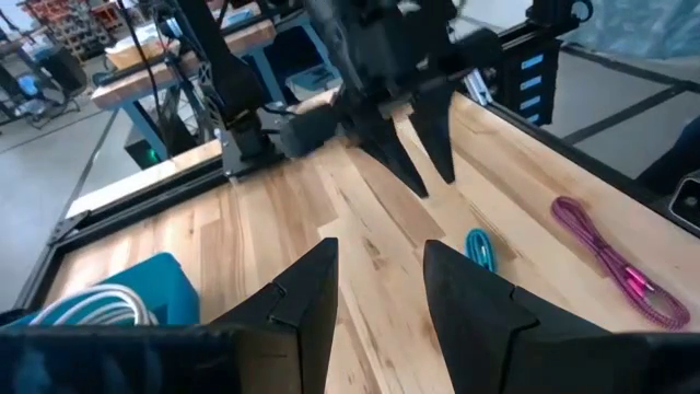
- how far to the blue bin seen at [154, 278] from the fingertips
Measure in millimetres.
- 399 mm
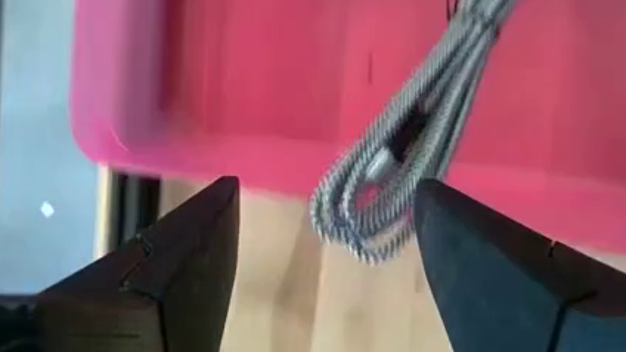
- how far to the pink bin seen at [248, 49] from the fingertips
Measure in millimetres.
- 137 mm
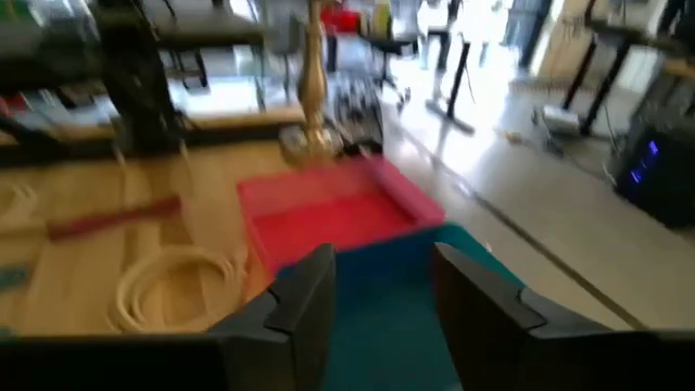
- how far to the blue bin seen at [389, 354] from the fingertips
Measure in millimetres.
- 308 mm
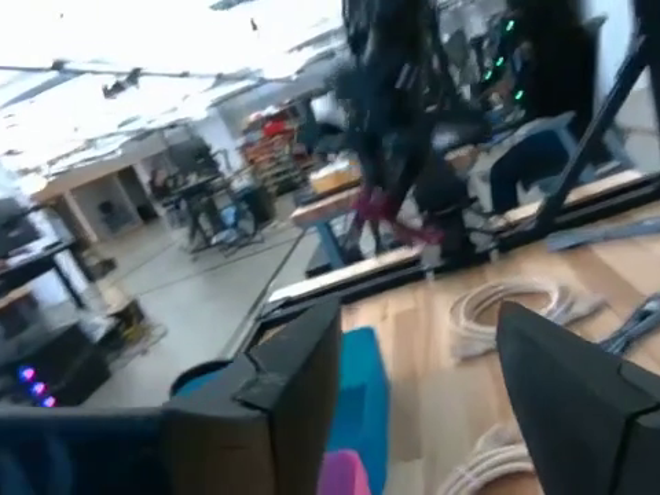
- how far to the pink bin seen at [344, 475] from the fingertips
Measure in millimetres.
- 281 mm
